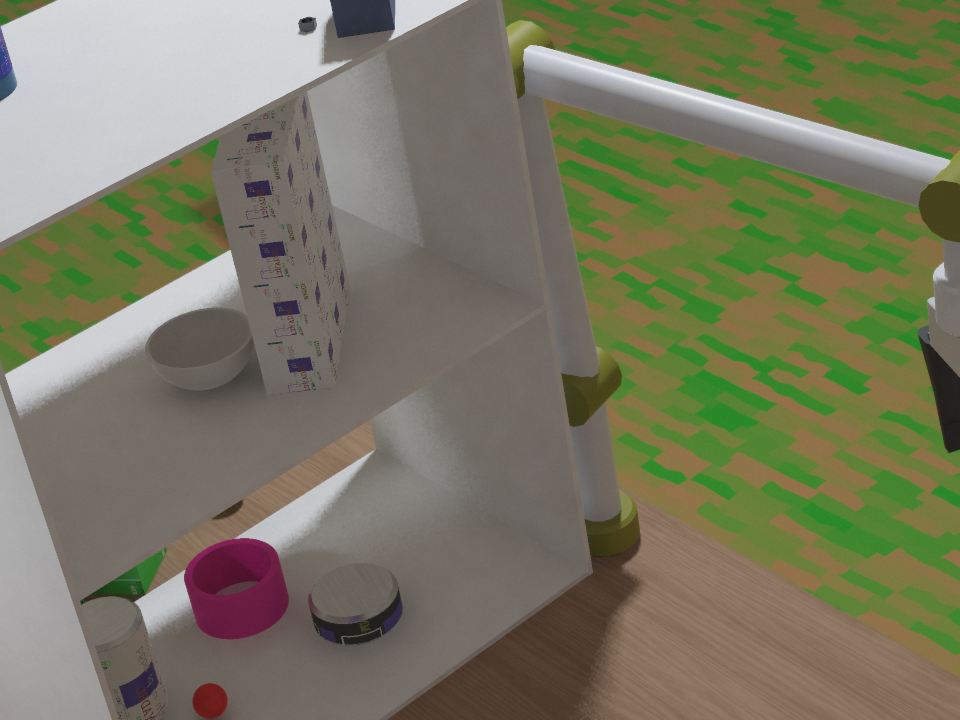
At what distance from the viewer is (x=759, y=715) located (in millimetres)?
1881

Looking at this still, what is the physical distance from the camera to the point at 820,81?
4.625m

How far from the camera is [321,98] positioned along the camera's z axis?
2024mm

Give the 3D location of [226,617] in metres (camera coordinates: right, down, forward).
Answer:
(-0.237, 0.241, 2.048)

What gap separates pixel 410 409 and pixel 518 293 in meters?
0.300

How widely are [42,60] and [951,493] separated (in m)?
2.053

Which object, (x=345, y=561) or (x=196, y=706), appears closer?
(x=196, y=706)

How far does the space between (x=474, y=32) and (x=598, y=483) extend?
48.1 cm

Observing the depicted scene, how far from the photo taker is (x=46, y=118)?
1.661 meters

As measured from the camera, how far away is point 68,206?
153.8 centimetres

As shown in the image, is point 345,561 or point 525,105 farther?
point 345,561

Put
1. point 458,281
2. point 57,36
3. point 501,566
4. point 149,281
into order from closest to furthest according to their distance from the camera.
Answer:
point 57,36 < point 458,281 < point 501,566 < point 149,281

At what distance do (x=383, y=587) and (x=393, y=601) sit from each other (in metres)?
0.019

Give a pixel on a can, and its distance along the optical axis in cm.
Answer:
(355, 604), 202.3 cm

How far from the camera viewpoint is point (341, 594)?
2038mm

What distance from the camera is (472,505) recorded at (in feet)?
7.145

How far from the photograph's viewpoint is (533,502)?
208.3 cm

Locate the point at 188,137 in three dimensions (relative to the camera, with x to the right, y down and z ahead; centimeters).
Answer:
(-21.3, -16.2, 159.9)
